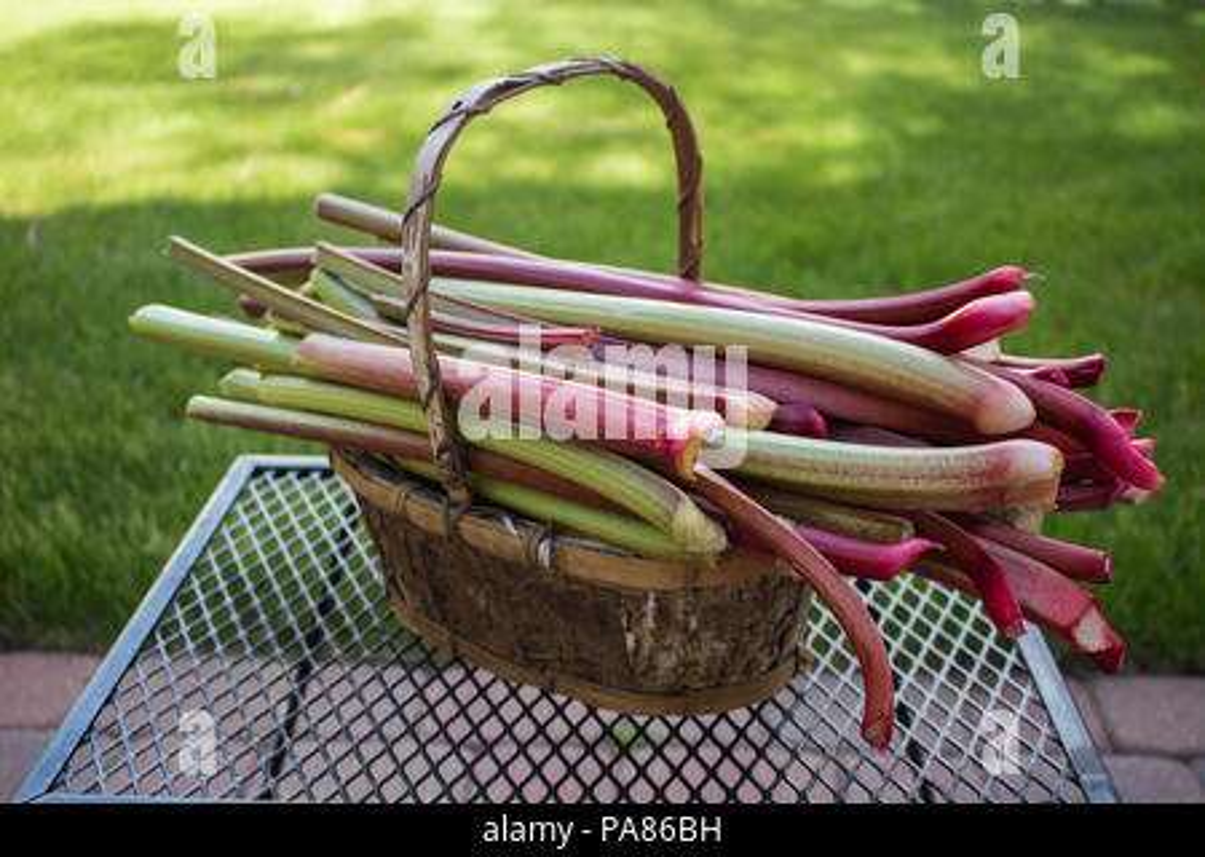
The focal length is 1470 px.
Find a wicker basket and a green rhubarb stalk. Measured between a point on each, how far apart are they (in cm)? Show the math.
Wicker basket: at (563, 574), depth ≈ 77.7 cm
Green rhubarb stalk: at (780, 349), depth ≈ 81.0 cm
Difference across the image ≈ 16.9 cm
Depth difference = 81.0 - 77.7 = 3.3 cm
Total distance = √(difference across the image² + depth difference²) = √(16.9² + 3.3²) = 17.2 cm
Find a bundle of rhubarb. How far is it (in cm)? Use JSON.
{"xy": [694, 421], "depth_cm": 73.0}
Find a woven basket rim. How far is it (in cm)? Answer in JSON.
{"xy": [534, 534], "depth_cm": 76.5}
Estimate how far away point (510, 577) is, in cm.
80.1
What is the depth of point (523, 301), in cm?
87.5
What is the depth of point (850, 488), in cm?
75.6
